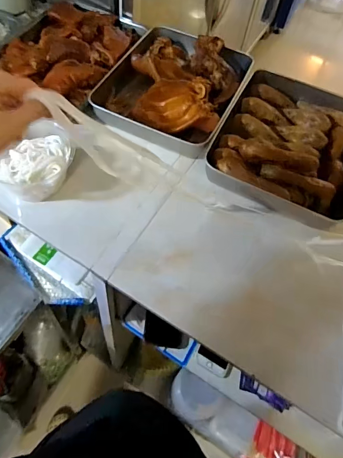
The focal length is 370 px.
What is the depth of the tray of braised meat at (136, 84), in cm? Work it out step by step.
Opposite edges: (116, 64), (229, 111)
Real size ≈ 25.5 cm
Size in the image = √((229 − 116)² + (111 − 64)²) = 122 px
Depth = focal length × real size / size in the image = 370 × 25.5 / 122 = 77.3 cm
